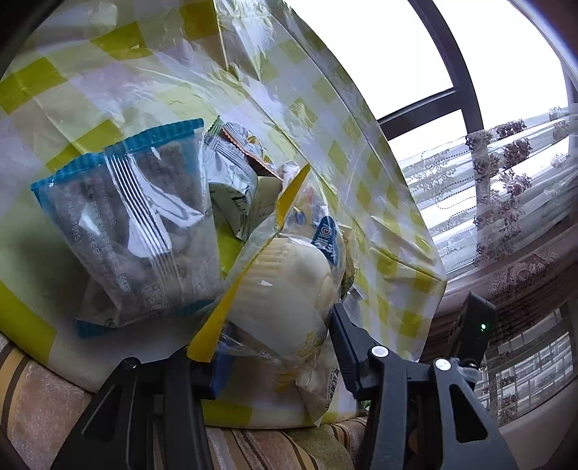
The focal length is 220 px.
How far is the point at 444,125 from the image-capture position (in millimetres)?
551

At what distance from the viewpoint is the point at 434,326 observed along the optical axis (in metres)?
1.038

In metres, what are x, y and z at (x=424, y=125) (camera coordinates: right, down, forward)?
(0.492, -0.437, 0.586)

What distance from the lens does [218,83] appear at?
0.671 feet

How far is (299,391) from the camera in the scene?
142 mm

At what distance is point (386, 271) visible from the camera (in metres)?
0.452

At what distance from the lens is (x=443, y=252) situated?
913 millimetres

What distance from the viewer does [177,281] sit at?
2.95 inches

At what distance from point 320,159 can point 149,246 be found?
34.6 centimetres

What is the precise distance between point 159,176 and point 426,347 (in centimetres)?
192.0

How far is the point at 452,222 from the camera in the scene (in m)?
0.778

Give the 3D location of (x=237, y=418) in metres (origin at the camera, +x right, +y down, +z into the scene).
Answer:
(-0.027, 0.097, 0.101)

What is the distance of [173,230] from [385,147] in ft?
2.044

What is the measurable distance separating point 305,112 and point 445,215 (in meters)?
0.793

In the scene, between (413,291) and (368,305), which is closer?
(368,305)

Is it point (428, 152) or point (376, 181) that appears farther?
point (428, 152)
